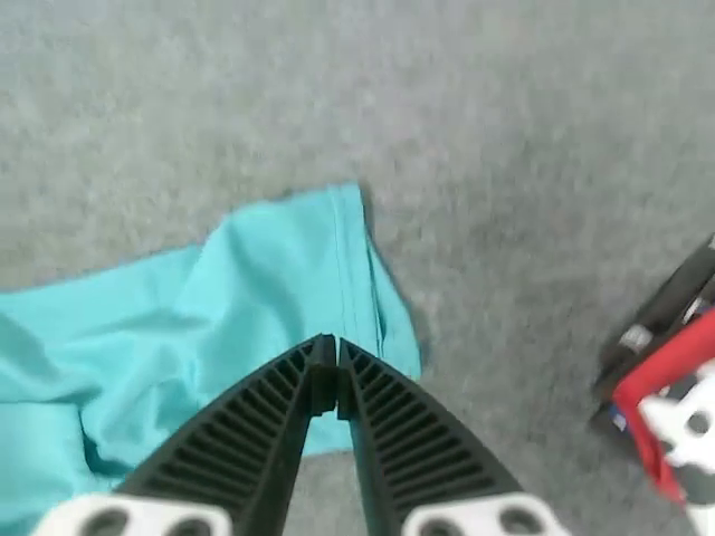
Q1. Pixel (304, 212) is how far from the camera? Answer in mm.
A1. 307 millimetres

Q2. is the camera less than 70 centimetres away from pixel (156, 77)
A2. Yes

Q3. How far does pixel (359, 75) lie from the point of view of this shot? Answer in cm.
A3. 32.8 centimetres

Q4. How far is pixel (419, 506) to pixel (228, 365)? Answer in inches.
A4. 8.9 inches

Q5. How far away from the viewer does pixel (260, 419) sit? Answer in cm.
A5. 9.8 centimetres

